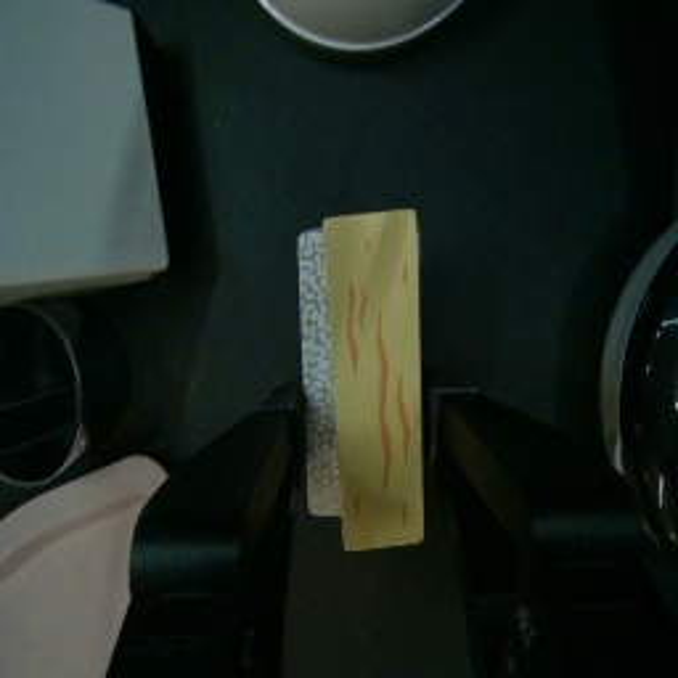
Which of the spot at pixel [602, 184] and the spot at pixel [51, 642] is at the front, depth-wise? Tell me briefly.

The nearer one is the spot at pixel [602, 184].

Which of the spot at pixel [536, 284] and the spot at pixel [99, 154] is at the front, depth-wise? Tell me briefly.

The nearer one is the spot at pixel [99, 154].

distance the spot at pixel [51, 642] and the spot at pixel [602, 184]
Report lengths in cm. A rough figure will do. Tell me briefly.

roughly 31 cm

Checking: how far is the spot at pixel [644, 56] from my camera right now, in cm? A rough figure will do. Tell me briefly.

Approximately 16 cm.

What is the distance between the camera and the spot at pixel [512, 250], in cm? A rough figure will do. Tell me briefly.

Roughly 17 cm.

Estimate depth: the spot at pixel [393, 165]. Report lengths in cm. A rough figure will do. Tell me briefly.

The depth is 18 cm.

